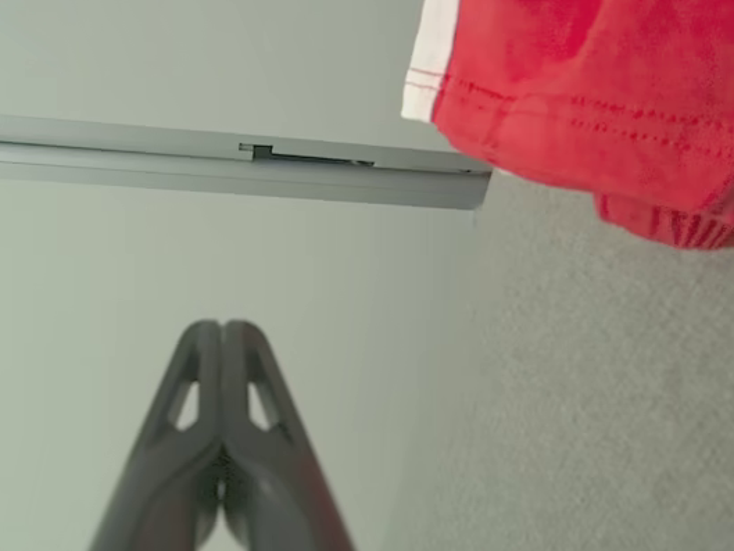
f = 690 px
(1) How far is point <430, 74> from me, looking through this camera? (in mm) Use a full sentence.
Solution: From the lens, point <430, 74> is about 246 mm away.
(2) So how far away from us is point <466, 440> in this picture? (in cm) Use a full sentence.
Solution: From the viewpoint of this photo, point <466, 440> is 39.3 cm away.
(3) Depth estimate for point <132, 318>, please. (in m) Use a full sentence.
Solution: From the viewpoint of this photo, point <132, 318> is 0.791 m away.
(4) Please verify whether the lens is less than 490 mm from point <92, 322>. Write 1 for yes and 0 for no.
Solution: 0
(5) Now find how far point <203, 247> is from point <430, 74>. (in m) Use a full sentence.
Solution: The distance separating point <430, 74> and point <203, 247> is roughly 0.550 m.
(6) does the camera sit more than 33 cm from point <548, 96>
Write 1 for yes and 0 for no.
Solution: 0
